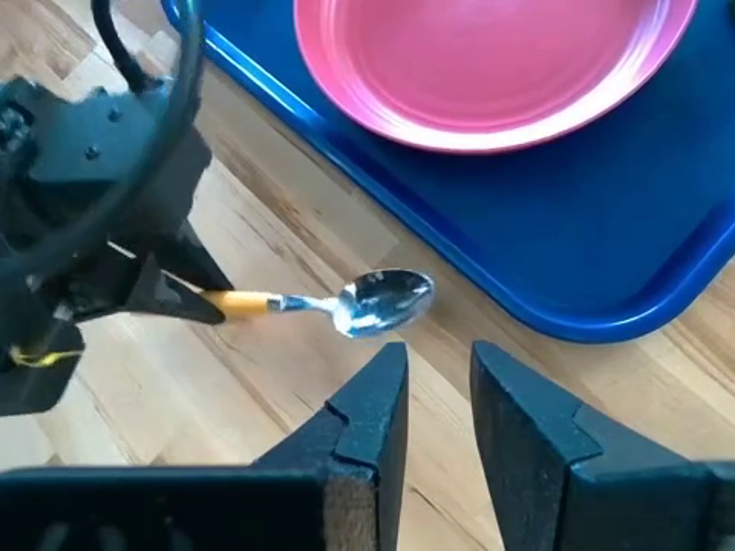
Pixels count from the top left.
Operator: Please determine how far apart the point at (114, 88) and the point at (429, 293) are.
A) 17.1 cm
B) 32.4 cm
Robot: B
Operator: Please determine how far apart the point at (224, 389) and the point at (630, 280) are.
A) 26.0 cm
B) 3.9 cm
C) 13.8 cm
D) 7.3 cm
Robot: A
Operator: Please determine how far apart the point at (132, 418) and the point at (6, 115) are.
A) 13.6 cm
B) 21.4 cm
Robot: B
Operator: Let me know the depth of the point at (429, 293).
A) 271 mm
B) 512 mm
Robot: A
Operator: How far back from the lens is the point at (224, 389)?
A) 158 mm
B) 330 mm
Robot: B
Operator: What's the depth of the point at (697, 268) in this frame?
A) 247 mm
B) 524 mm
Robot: A
